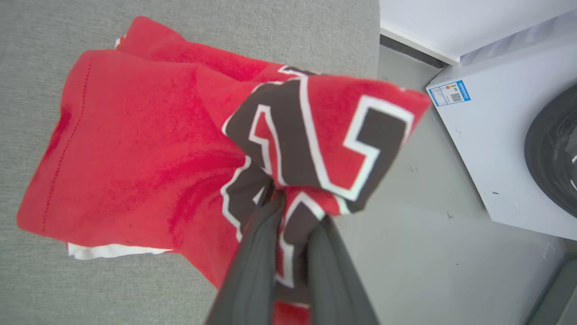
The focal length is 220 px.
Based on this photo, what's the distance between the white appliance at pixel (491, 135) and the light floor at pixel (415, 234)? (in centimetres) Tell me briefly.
Around 40 cm.

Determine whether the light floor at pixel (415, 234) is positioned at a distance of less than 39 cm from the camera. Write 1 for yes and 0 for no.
0

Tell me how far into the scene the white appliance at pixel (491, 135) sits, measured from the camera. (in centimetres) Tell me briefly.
Depth: 68 cm.

